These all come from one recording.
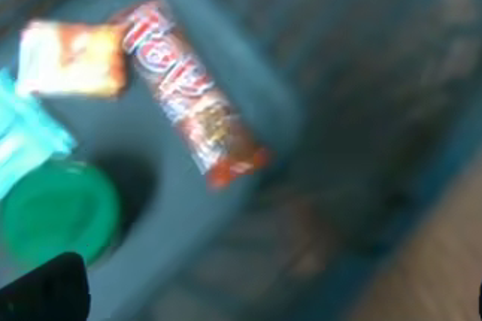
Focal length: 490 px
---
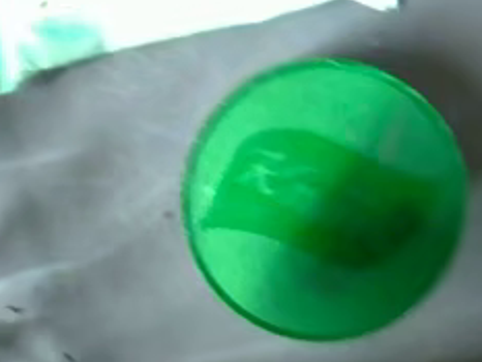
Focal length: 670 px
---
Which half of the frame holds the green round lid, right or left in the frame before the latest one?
Left

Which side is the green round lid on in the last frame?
Right

